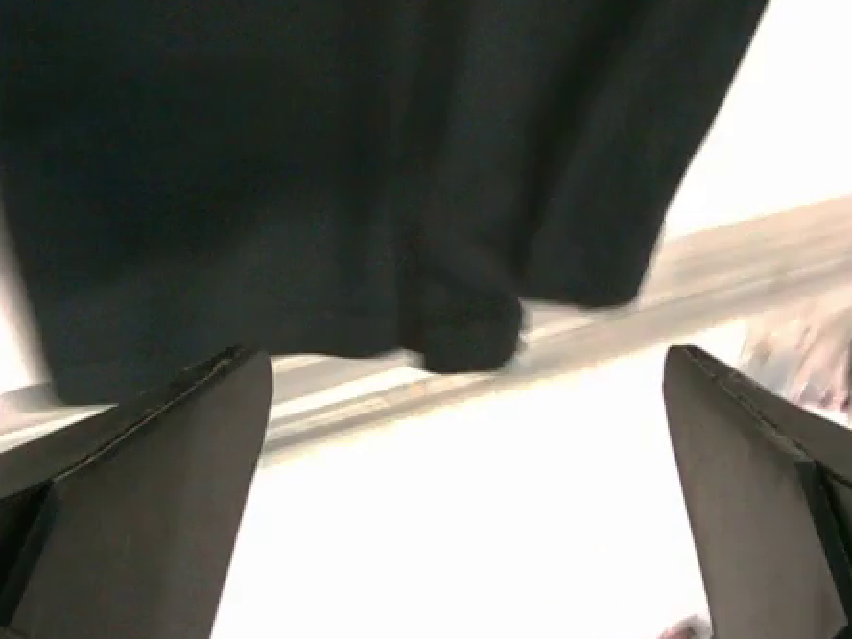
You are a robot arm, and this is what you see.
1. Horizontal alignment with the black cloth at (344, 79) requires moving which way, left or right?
Left
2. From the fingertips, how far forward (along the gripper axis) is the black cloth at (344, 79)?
Approx. 8.4 cm
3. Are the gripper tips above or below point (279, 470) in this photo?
Above
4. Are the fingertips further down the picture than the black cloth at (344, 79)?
Yes
